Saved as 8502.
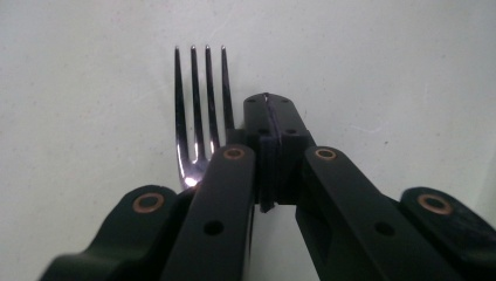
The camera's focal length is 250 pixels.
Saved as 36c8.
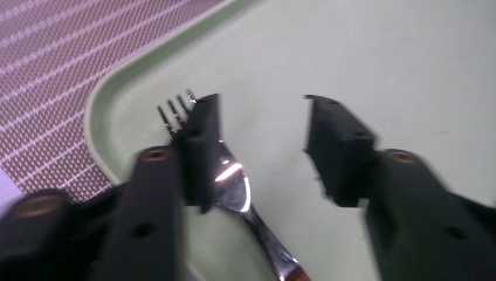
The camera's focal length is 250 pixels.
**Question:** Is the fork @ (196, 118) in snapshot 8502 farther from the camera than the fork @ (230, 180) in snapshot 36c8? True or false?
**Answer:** False.

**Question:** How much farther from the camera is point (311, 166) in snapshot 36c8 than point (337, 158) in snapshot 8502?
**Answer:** 0.08 meters.

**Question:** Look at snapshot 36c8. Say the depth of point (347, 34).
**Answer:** 0.18 meters.

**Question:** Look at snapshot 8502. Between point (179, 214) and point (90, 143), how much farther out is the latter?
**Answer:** 0.03 meters.

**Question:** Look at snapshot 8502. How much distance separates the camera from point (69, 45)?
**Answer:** 0.09 meters.

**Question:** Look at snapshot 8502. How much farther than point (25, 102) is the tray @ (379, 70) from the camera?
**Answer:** 0.04 meters.

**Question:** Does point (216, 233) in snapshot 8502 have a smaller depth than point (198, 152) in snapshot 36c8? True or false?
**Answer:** True.

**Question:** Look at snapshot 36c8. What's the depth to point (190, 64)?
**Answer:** 0.14 meters.

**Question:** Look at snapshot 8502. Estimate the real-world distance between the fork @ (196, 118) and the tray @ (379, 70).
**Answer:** 0.09 meters.

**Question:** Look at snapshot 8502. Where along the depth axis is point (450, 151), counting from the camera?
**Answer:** 0.13 meters.

